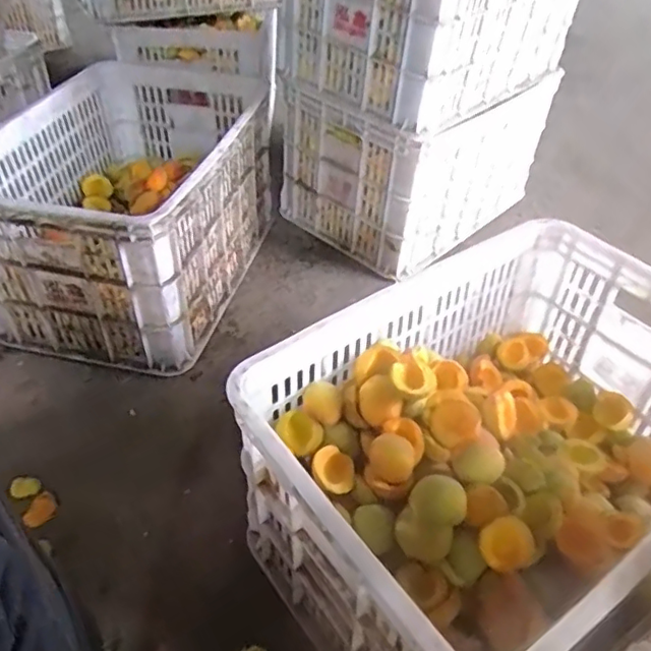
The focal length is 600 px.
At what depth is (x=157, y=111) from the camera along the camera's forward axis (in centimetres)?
119.6

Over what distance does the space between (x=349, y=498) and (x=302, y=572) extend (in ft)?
0.319

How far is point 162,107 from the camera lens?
3.924 feet

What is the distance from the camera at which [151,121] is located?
1.239 meters

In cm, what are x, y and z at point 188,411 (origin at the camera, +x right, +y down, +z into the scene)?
(-23.2, 14.6, 101.3)

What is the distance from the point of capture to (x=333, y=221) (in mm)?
1206

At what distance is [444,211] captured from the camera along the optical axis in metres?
1.101

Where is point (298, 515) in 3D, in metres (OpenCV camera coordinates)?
(-0.026, 0.181, 0.569)

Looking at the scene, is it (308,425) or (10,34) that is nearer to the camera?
(308,425)

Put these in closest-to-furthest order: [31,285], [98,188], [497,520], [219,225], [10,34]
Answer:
[497,520], [31,285], [219,225], [98,188], [10,34]

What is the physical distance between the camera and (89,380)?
3.174 ft

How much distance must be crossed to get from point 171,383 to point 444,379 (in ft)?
1.696

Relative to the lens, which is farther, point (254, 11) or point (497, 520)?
point (254, 11)

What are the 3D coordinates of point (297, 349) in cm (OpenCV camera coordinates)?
(-2.9, 2.5, 61.3)

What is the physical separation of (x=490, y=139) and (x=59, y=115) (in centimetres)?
77.7

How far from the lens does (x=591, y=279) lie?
757 millimetres

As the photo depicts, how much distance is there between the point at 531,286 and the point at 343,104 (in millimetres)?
477

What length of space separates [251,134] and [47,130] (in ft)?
1.188

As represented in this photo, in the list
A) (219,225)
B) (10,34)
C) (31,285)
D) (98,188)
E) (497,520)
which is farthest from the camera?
(10,34)

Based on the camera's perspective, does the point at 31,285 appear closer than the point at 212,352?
Yes

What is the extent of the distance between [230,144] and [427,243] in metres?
0.417

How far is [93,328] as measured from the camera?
91.2cm

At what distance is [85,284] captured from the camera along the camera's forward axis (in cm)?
85.5
